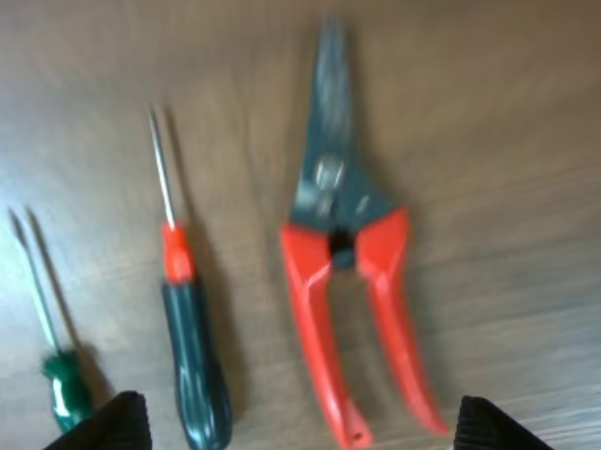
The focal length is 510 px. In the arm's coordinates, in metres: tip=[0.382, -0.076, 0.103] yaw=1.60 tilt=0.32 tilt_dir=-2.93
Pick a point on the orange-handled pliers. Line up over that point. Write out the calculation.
Orange-handled pliers: at (346, 228)
Spot straight below the gripper: (319, 287)
Gap right in the image ≈ 0.011 m
Gap up in the image ≈ 0.024 m
Image right, in the arm's axes = (cos(yaw), sin(yaw)) = (cos(1.60), sin(1.60)) = (-0.029, 1.000)
Image up, in the arm's axes = (-sin(yaw), cos(yaw)) = (-1.000, -0.029)
Move = gap right × image right + gap up × image up = 0.011 × (-0.029, 1.000) + 0.024 × (-1.000, -0.029) = (-0.024, 0.010) m
Goal = tip + move = (0.382, -0.076) + (-0.024, 0.010) = (0.358, -0.066) m
Distance to move = √((-0.024)² + 0.010²) = 0.026 m
Lined up to begin with (within 0.02 m)? 0.026 ≥ 0.02, so no
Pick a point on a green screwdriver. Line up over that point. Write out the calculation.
Green screwdriver: at (60, 367)
Spot straight below the gripper: (319, 287)
Gap right in the image ≈ -0.112 m
Gap up in the image ≈ -0.039 m
Image right, in the arm's axes = (cos(yaw), sin(yaw)) = (cos(1.60), sin(1.60)) = (-0.029, 1.000)
Image up, in the arm's axes = (-sin(yaw), cos(yaw)) = (-1.000, -0.029)
Move = gap right × image right + gap up × image up = -0.112 × (-0.029, 1.000) + (-0.039) × (-1.000, -0.029) = (0.042, -0.111) m
Goal = tip + move = (0.382, -0.076) + (0.042, -0.111) = (0.424, -0.187) m
Distance to move = √(0.042² + (-0.111)²) = 0.119 m
Lined up to begin with (within 0.02 m)? 0.119 ≥ 0.02, so no
